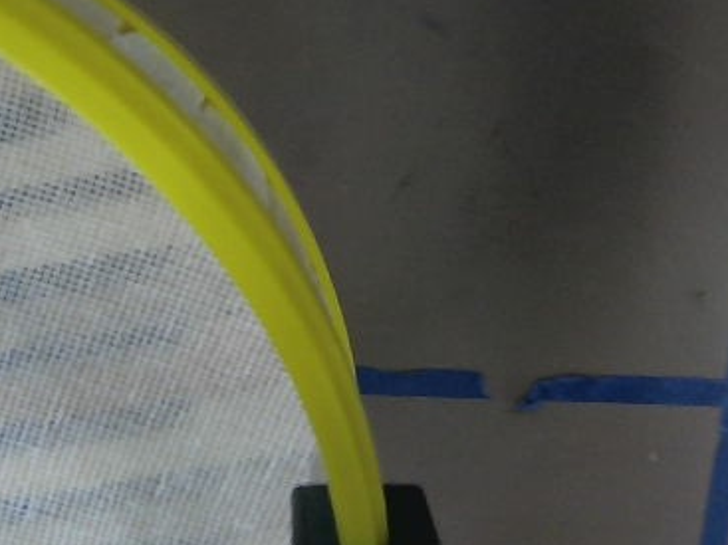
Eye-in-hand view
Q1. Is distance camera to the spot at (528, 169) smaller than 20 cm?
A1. no

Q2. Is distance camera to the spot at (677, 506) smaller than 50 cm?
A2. yes

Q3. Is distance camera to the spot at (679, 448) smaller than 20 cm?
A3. no

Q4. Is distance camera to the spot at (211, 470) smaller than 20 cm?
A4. yes

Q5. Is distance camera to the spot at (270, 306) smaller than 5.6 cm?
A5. no

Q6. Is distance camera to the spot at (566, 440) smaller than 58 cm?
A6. yes

